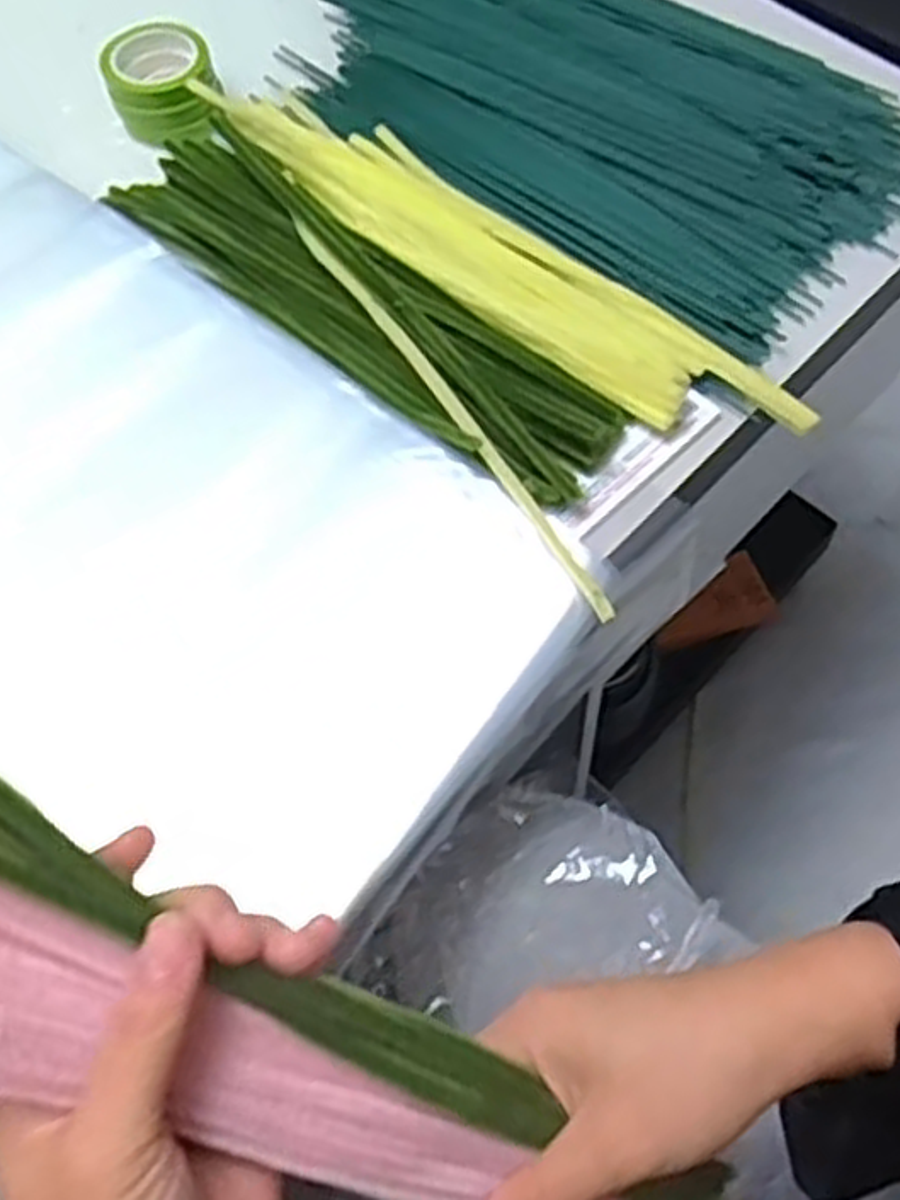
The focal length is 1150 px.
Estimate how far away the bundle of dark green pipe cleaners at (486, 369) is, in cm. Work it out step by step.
Endpoints: (160, 163), (590, 473)
True size ~ 26.7 cm
Size in pixels = sqrt((590 - 160)**2 + (473 - 163)**2) = 530 px
Depth = focal length * true size / size in pixels = 1150 * 26.7 / 530 = 57.9 cm
